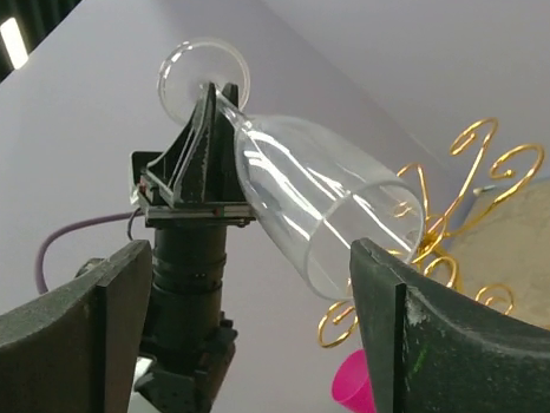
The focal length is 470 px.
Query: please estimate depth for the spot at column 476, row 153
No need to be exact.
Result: 1.00 m.
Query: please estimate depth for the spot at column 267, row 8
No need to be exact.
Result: 1.01 m.
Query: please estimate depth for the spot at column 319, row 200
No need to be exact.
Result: 0.18 m.
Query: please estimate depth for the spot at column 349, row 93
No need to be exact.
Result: 1.04 m.
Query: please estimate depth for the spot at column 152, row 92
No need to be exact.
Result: 0.91 m.
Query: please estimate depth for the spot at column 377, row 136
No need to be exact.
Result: 1.05 m.
